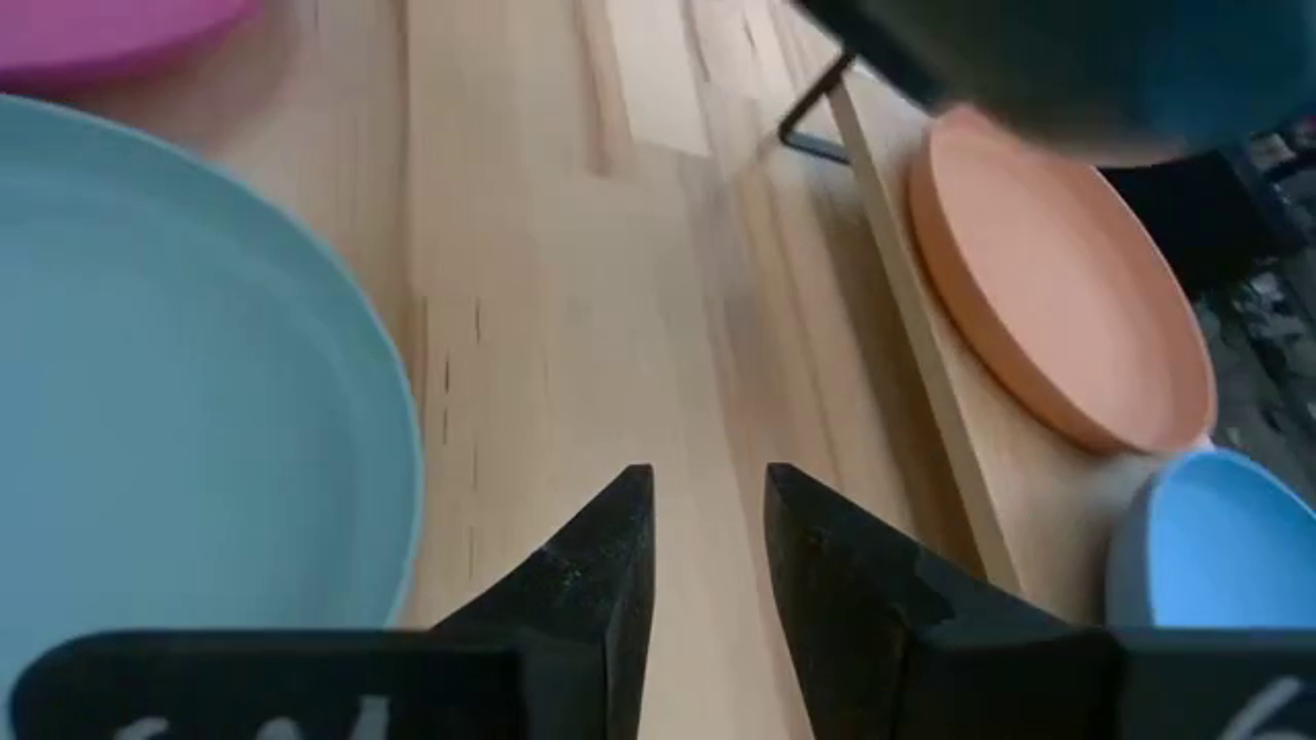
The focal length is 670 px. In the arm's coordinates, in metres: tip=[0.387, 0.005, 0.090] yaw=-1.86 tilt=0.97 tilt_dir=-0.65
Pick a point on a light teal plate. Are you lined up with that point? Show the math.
Light teal plate: pixel (167, 412)
Going straight down, the gripper lands at: (526, 596)
Error right in the picture ~ -0.097 m
Error up in the picture ~ 0.034 m
Picture right, in the arm's axes = (cos(yaw), sin(yaw)) = (cos(-1.86), sin(-1.86)) = (-0.285, -0.958)
Picture up, in the arm's axes = (-sin(yaw), cos(yaw)) = (0.958, -0.285)
Move = error right * picture right + error up * picture up = -0.097 * (-0.285, -0.958) + 0.034 * (0.958, -0.285) = (0.060, 0.083) m
Goal = tip + move = (0.387, 0.005) + (0.060, 0.083) = (0.447, 0.088) m
Distance to move = sqrt(0.060**2 + 0.083**2) = 0.102 m
Lined up (within 0.02 m)? 0.102 >= 0.02, so no
